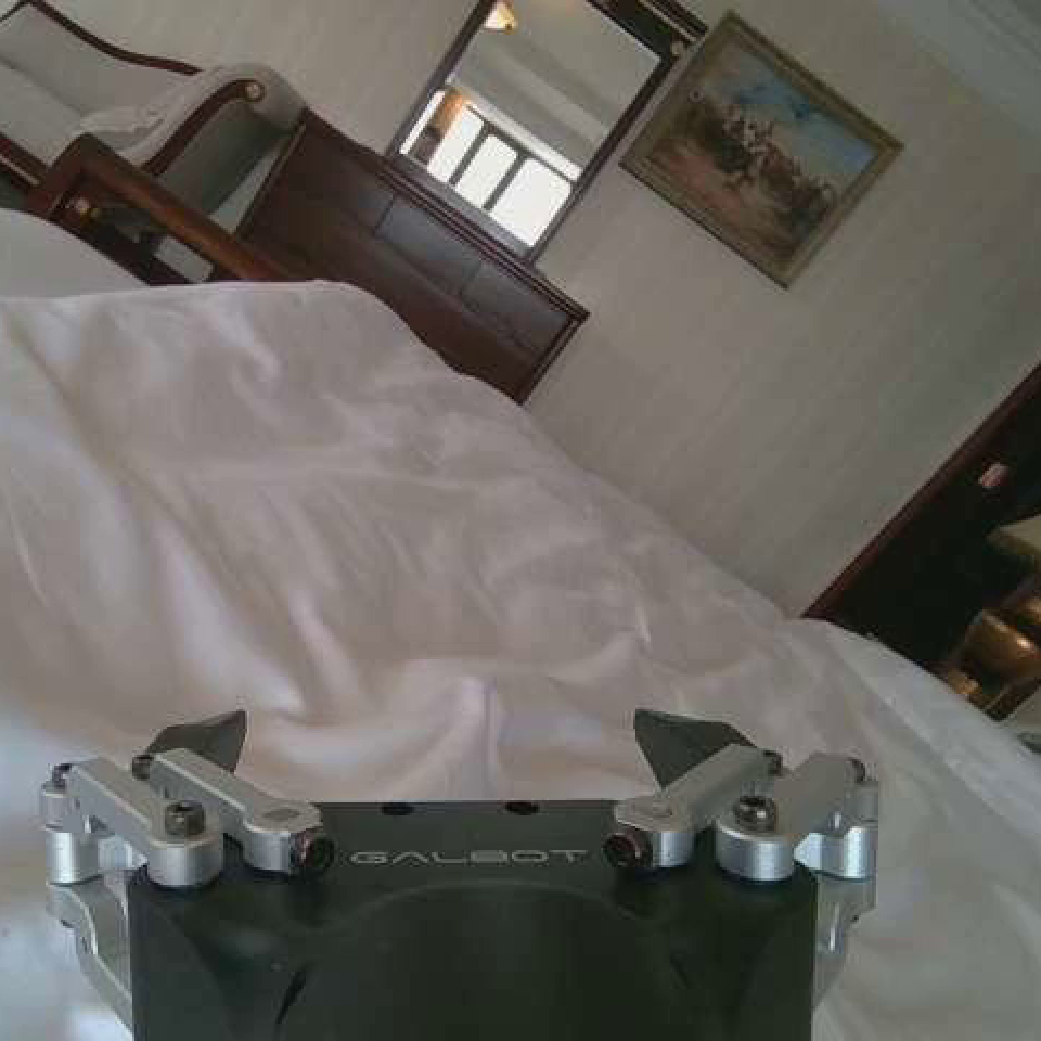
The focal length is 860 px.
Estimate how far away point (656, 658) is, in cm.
67.3
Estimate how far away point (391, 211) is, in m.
2.878
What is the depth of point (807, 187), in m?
3.156
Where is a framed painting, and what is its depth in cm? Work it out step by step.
Location: (751, 146)
Edge pixels: (674, 87), (846, 216)
Apparent span = √((846 − 674)² + (216 − 87)²) = 215 px
Actual span ≈ 80.3 cm
Distance from the camera = focal length × actual span / apparent span = 860 × 80.3 / 215 = 321.2 cm
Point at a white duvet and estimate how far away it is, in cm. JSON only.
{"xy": [18, 536], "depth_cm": 24.9}
